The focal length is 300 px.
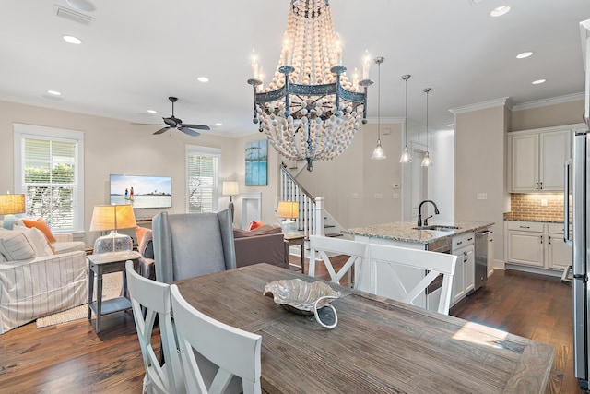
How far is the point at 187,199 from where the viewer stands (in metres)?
6.88

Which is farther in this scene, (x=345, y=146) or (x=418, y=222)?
(x=418, y=222)

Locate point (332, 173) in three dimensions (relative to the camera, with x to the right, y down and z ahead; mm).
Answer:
(850, -545, 6766)

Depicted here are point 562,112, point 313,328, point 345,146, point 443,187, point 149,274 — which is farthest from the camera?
point 443,187

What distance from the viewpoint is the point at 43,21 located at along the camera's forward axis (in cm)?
266

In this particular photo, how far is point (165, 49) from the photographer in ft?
10.4

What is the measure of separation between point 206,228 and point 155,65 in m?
2.46

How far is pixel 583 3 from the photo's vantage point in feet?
7.72

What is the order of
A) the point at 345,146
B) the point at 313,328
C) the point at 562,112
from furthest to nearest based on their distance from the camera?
the point at 562,112 → the point at 345,146 → the point at 313,328

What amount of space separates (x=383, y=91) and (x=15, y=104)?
5.91 m

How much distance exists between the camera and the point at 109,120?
19.0 feet

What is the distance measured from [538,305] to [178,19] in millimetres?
4690

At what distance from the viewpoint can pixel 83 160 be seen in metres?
5.47

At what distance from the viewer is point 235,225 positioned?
7.73 metres

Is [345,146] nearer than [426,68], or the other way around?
[345,146]

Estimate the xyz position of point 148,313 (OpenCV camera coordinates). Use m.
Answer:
(-0.52, 0.41, 1.05)

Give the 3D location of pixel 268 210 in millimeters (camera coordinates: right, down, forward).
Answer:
(-607, 320, 6871)

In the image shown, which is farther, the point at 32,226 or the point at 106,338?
the point at 32,226

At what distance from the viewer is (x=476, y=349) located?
0.99 meters

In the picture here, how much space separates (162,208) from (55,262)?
349 cm

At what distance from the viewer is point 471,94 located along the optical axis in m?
4.57

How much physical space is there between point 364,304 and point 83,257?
10.6ft

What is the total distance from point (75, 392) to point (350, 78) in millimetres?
4158
